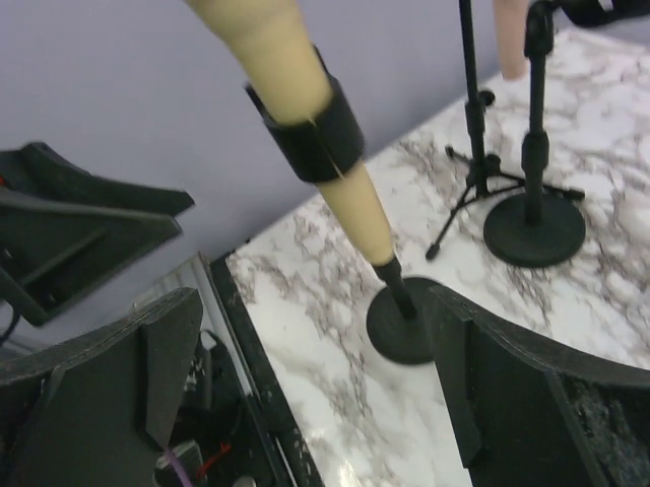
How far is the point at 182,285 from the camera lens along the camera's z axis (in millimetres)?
648

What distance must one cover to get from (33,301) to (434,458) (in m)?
0.35

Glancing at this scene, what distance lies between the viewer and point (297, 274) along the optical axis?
22.61 inches

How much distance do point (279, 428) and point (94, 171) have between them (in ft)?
1.33

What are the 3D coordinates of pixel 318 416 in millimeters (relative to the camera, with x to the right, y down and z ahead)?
(-10, 191, 444)

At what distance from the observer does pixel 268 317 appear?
0.55 m

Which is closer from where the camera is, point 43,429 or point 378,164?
point 43,429

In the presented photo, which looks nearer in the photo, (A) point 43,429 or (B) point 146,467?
(A) point 43,429

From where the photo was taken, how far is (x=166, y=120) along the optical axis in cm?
52.5

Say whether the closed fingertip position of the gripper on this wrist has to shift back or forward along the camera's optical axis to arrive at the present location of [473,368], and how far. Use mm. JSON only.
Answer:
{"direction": "back", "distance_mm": 46}

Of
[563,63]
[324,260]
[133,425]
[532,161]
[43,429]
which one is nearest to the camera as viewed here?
[43,429]

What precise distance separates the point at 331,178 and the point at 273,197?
47.4cm

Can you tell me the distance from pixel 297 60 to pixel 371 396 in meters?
0.36

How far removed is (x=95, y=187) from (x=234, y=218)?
0.37 m

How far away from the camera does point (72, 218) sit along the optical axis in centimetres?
20.8

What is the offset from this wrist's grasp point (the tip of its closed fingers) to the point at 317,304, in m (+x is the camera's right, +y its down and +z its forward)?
(-0.008, 0.059, 0.383)

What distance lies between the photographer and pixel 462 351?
11.1 cm

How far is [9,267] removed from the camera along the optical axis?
197 millimetres

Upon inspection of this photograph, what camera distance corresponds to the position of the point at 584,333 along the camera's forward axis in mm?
395

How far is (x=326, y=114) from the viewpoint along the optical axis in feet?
0.63

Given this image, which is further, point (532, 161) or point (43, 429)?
point (532, 161)

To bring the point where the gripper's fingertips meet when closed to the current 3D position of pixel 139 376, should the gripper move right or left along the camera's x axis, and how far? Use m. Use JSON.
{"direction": "left", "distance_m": 0.042}

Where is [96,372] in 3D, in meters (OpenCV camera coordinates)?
(-0.049, 0.027, 0.083)

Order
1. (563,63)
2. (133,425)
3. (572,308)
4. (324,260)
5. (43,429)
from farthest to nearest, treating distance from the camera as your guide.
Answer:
(563,63) > (324,260) > (572,308) > (133,425) > (43,429)

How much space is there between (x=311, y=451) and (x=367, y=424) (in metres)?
0.07

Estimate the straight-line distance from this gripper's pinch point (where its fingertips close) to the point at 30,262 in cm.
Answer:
15.8

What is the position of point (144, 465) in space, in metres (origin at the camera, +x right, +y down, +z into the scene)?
(-0.048, 0.058, 0.104)
